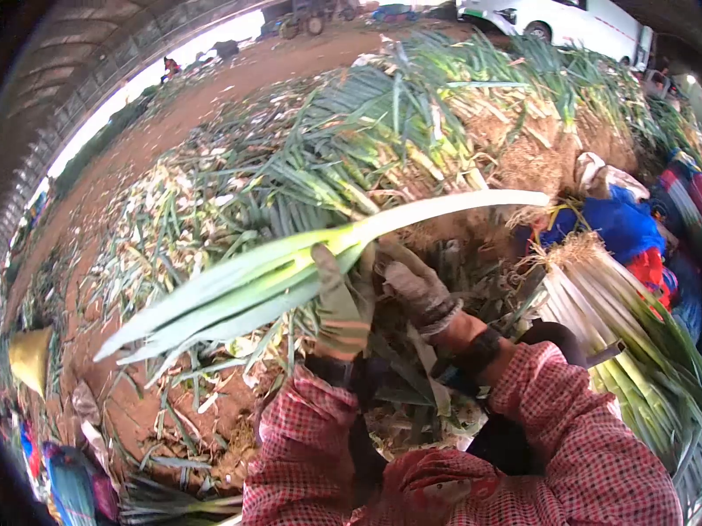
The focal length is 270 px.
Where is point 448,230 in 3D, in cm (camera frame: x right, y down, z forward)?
(33.9, -11.7, 89.7)

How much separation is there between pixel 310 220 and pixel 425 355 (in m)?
0.630

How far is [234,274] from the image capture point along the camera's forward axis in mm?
327

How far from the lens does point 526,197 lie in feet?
1.250

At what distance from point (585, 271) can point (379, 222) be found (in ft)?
1.872

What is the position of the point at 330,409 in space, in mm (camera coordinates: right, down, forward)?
(-27, 166, 275)

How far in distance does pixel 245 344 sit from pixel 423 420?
24.10 inches

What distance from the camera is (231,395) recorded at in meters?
0.772

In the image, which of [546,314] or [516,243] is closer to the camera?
[546,314]

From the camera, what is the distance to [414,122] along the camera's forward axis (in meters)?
0.840

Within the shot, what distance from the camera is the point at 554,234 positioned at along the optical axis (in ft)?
2.700

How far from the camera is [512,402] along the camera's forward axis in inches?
10.09

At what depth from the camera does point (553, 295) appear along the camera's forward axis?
1.655 feet

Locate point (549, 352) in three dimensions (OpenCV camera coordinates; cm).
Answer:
(24.6, 11.3, 25.7)

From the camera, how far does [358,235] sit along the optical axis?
0.340 metres

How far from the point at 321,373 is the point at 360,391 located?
1.409 feet

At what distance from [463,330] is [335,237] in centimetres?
19.9

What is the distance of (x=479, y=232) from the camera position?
873mm

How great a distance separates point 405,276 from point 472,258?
2.391 feet
